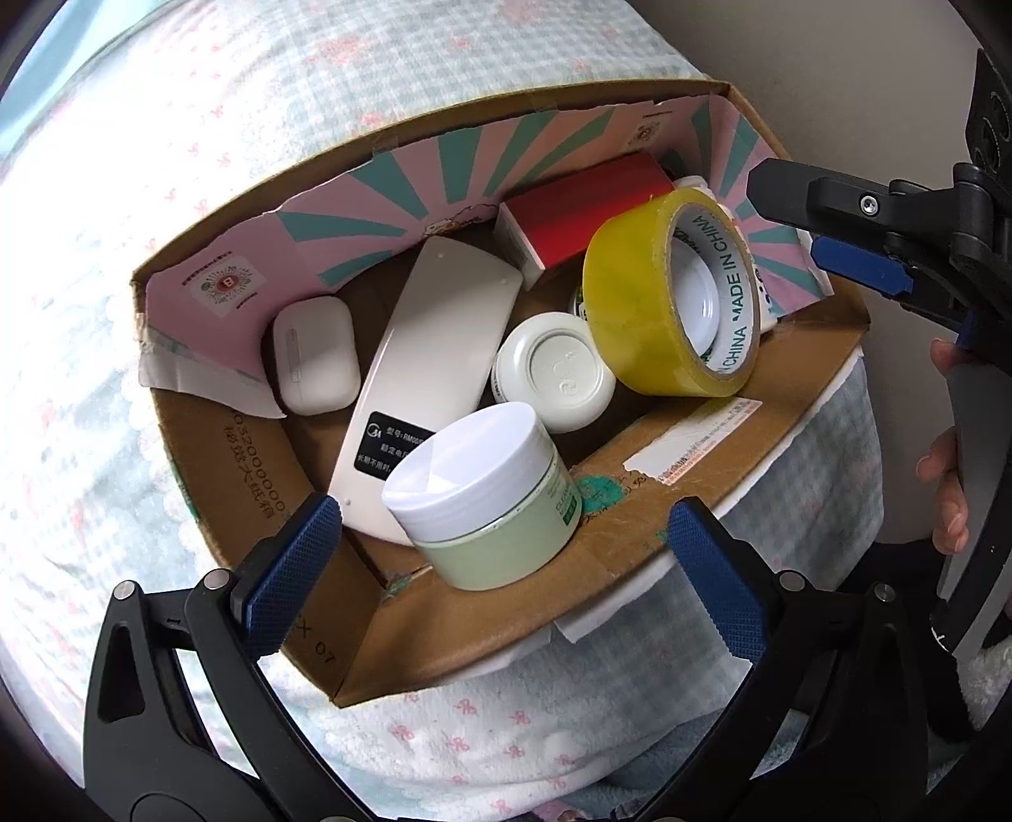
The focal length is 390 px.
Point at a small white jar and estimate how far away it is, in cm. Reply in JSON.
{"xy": [557, 374], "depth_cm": 16.8}
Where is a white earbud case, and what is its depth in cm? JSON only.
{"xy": [314, 355], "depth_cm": 17.5}
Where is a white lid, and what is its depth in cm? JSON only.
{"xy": [487, 500], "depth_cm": 11.8}
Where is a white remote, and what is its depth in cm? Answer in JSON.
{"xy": [431, 374], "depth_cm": 18.3}
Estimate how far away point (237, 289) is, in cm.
13.6
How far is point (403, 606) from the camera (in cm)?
14.6
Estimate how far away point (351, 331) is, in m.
0.184
